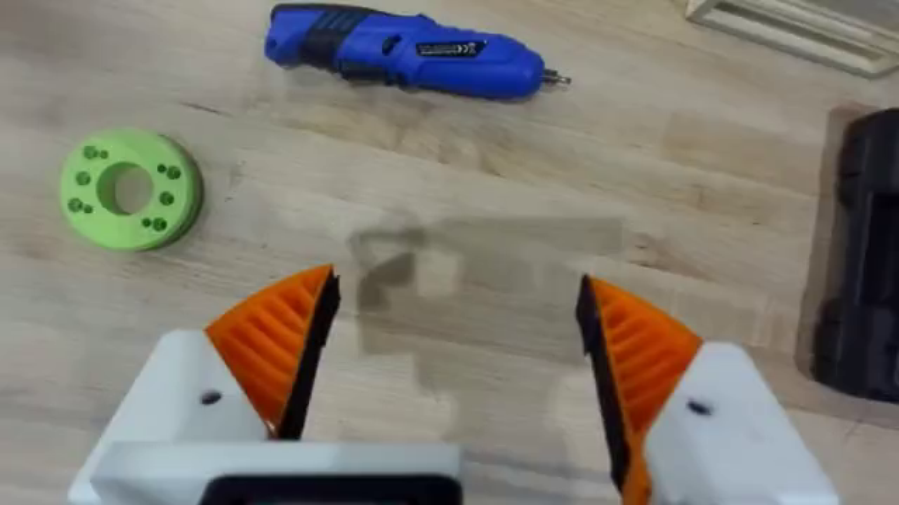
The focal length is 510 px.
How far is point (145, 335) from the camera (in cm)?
38.6
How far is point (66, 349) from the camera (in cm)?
38.0
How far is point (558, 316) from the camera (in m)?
0.423
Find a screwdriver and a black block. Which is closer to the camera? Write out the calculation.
Screwdriver: pixel (408, 52), depth ≈ 37.3 cm
Black block: pixel (857, 267), depth ≈ 41.6 cm
Compare the depths: 37.3 < 41.6
Closer to the camera: screwdriver
